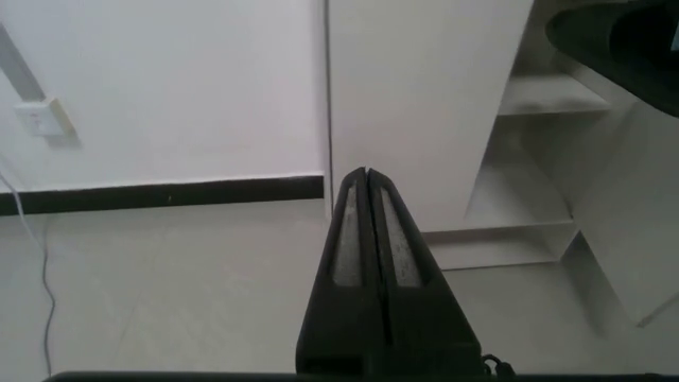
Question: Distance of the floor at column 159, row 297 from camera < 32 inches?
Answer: yep

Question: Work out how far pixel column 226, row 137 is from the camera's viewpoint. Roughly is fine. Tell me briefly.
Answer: About 27 inches from the camera.

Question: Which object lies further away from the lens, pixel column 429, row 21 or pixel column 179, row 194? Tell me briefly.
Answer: It would be pixel column 179, row 194.

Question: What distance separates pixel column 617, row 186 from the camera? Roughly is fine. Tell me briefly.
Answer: I'd estimate 19 inches.

